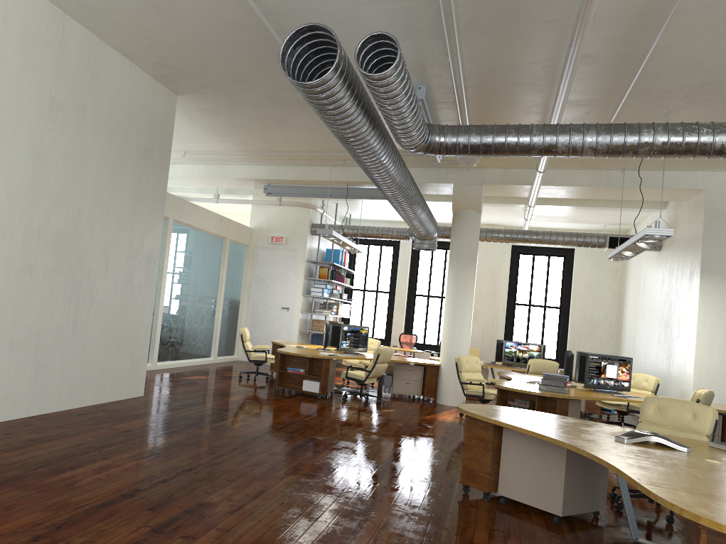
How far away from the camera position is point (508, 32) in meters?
6.68

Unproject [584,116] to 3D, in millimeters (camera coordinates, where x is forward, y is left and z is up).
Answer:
(9149, -2876, 2071)

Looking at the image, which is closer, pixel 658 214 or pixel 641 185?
pixel 641 185

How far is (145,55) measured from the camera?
752cm

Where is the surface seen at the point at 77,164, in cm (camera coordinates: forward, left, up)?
(681, 326, 125)

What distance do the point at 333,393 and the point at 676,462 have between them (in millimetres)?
7497

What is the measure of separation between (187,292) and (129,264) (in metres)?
5.22

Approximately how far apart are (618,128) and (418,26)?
226 centimetres

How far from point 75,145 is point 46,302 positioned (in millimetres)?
1826

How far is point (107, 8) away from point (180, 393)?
559cm

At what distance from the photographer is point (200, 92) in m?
8.80

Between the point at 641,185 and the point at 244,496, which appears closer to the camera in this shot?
the point at 244,496

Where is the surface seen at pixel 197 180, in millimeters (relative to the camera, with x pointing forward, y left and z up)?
(13688, 3665, 2065)

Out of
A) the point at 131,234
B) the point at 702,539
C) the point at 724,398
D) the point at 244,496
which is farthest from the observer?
the point at 724,398

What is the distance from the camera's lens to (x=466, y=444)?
234 inches

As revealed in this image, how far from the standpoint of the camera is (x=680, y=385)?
1207 cm

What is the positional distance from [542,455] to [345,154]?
7414 millimetres

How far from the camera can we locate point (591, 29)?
21.6 ft

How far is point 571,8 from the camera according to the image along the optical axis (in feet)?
20.3

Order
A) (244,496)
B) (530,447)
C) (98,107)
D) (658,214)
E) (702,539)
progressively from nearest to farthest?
(702,539)
(244,496)
(530,447)
(98,107)
(658,214)

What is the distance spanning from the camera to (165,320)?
40.5 feet

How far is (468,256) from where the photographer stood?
12.5 m

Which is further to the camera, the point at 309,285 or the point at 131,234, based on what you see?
the point at 309,285
